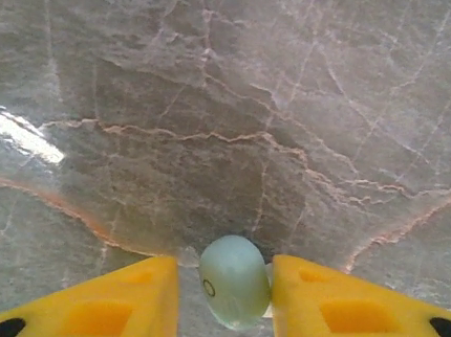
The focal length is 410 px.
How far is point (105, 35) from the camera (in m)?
0.08
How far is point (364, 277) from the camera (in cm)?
10.8
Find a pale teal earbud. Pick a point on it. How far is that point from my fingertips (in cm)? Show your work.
Where the fingertips would meet: at (226, 274), depth ≈ 9.3 cm
Pale teal earbud: at (233, 272), depth ≈ 8.9 cm
Ahead = object depth − fingertip depth = 8.9 − 9.3 = -0.4 cm
Right of the fingertips ≈ 0.2 cm
Down from the fingertips ≈ -0.2 cm
Distance = √(ahead² + right² + down²) = √((-0.4)² + 0.2² + (-0.2)²) = 0.5 cm
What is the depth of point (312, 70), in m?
0.09
